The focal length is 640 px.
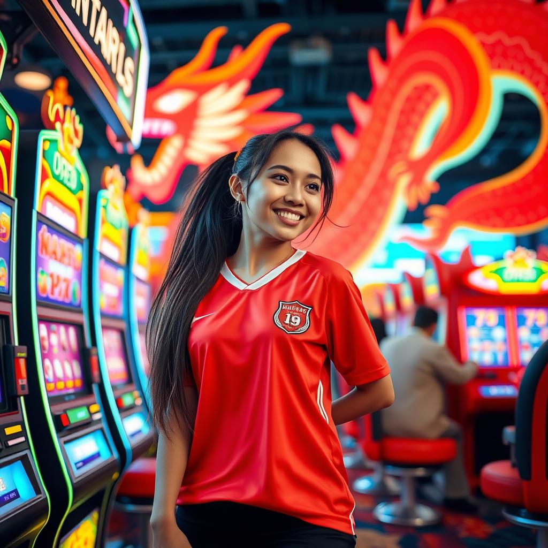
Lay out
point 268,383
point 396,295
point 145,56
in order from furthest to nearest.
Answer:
point 396,295 > point 145,56 > point 268,383

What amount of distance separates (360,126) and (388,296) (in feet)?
8.50

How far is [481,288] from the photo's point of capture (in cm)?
471

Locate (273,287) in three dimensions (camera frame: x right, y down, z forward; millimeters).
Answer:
(-2, 27, 1285)

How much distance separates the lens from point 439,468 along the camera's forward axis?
13.1 ft

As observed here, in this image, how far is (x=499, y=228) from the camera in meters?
4.74

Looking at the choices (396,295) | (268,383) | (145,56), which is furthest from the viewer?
(396,295)

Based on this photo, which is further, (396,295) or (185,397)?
(396,295)

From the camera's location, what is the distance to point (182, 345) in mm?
1295

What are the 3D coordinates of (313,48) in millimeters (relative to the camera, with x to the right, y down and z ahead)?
(448, -2532, 7184)

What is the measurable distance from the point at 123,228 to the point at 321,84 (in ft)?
22.3

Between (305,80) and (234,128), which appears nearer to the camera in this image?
(234,128)

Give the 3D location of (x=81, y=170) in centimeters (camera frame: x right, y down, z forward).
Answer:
(-73, -39, 243)

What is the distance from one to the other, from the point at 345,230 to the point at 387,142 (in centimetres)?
80

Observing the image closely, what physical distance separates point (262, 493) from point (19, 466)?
83cm

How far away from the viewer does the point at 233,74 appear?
5.12 m

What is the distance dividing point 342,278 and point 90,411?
4.56 ft

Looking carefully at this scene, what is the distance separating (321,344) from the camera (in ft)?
4.18

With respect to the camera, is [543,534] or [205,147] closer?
[543,534]

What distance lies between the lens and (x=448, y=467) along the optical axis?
4.38m

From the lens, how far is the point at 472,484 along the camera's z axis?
4594 mm

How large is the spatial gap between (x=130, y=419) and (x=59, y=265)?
0.89 m

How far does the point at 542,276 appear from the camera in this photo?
4.75m
